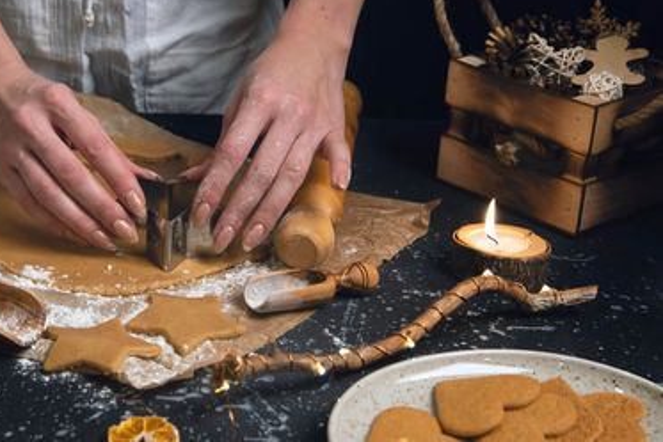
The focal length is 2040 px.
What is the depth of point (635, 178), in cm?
143.8
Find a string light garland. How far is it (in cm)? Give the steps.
Pixel: (397, 339)
Opposite edges: (215, 382), (596, 286)
Span in pixels = √((596 − 215)² + (382 − 286)²) = 393 px
Real span ≈ 24.1 cm
Depth = focal length × real span ÷ span in pixels = 2040 × 24.1 ÷ 393 = 125.1 cm
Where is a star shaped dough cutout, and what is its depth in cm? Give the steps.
Pixel: (96, 348)
Opposite edges: (48, 352), (160, 348)
Span in pixels = √((160 − 48)² + (352 − 348)²) = 112 px
Real span ≈ 6.8 cm
Depth = focal length × real span ÷ span in pixels = 2040 × 6.8 ÷ 112 = 123.9 cm
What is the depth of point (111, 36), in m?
1.629
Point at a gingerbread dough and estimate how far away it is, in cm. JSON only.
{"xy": [57, 252], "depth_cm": 139.8}
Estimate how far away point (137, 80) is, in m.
1.656
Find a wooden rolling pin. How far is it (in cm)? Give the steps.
Pixel: (317, 203)
Opposite edges: (294, 267), (358, 89)
Span in pixels = √((358 − 294)² + (267 − 89)²) = 189 px
Real span ≈ 12.7 cm
Depth = focal length × real span ÷ span in pixels = 2040 × 12.7 ÷ 189 = 137.1 cm
